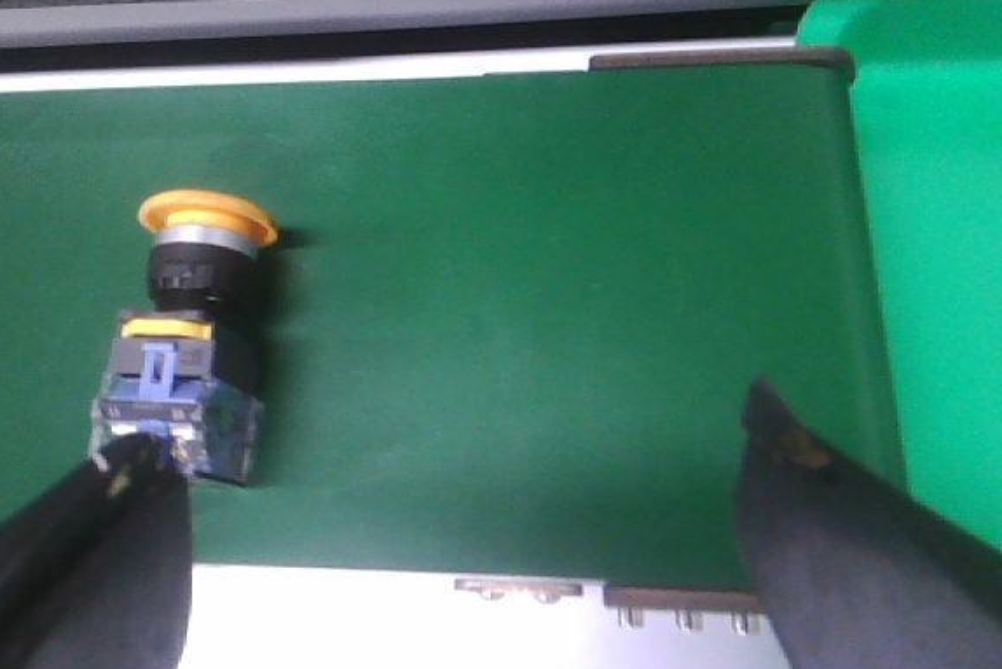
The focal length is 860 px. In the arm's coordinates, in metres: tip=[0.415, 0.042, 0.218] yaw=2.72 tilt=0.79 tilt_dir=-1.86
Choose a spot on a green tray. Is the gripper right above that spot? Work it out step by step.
Green tray: at (542, 276)
Spot straight below the gripper: (518, 563)
Offset right in the picture ≈ 0.011 m
Offset up in the picture ≈ 0.076 m
Picture right, in the arm's axes = (cos(yaw), sin(yaw)) = (cos(2.72), sin(2.72)) = (-0.912, 0.409)
Picture up, in the arm's axes = (-sin(yaw), cos(yaw)) = (-0.409, -0.912)
Move = offset right × picture right + offset up × picture up = 0.011 × (-0.912, 0.409) + 0.076 × (-0.409, -0.912) = (-0.041, -0.065) m
New position = tip + move = (0.415, 0.042) + (-0.041, -0.065) = (0.374, -0.023) m
Length of the move = √((-0.041)² + (-0.065)²) = 0.077 m
Lined up (within 0.02 m)? 0.077 ≥ 0.02, so no
